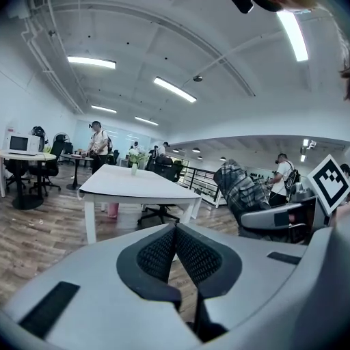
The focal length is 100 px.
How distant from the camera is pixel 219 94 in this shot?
124.00 inches

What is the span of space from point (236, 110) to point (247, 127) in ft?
2.653

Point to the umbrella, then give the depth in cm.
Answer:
(242,190), 16.8 cm

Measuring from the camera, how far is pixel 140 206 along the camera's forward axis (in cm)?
211.1

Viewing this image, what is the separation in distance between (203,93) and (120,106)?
5.188m

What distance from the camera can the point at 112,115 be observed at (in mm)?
5411

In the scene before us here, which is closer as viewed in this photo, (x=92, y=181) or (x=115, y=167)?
(x=92, y=181)

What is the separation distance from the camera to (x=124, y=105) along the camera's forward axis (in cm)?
533.7

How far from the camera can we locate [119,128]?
5775 mm

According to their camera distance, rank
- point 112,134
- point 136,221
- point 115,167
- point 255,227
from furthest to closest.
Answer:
point 112,134 → point 136,221 → point 115,167 → point 255,227

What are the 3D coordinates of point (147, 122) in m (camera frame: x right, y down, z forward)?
(-1.903, -3.613, 6.542)

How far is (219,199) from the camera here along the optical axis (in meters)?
3.164

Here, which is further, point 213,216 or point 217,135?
point 217,135

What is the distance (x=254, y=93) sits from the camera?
222.2 centimetres

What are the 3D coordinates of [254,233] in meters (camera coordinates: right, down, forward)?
(0.125, 0.093, 0.128)

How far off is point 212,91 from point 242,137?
205.4 centimetres

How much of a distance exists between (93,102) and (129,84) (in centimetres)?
331.4

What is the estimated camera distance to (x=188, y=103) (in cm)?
444.6
